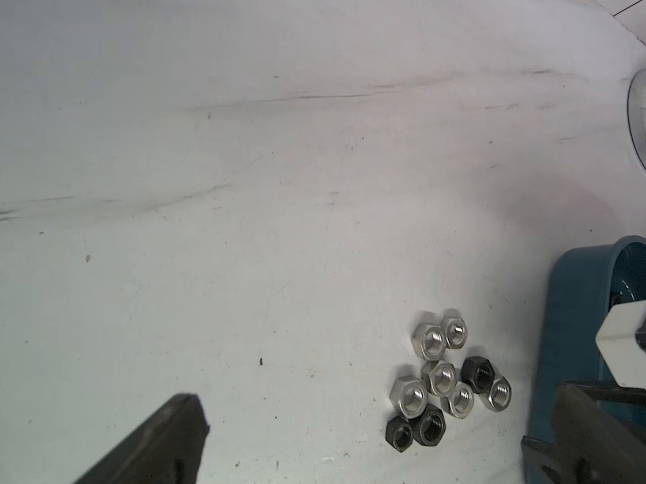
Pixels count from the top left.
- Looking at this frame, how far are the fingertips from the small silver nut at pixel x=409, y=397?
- approximately 204 mm
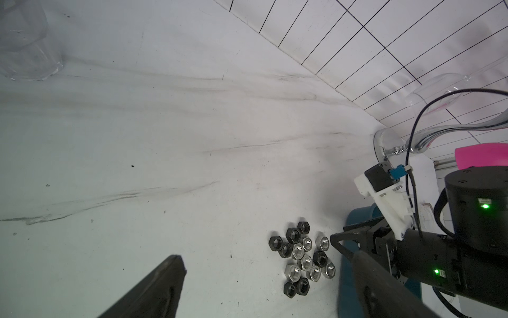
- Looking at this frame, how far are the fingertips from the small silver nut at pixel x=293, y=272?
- approximately 251 mm
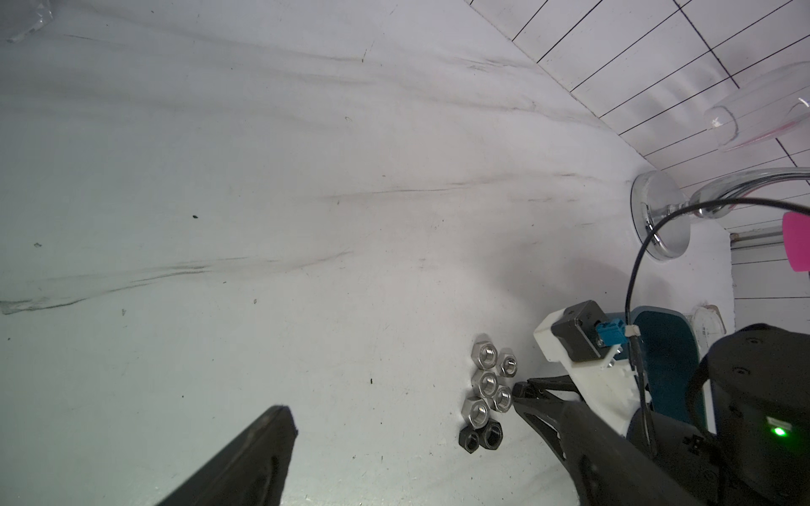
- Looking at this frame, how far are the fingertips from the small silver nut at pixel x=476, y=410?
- approximately 220 mm
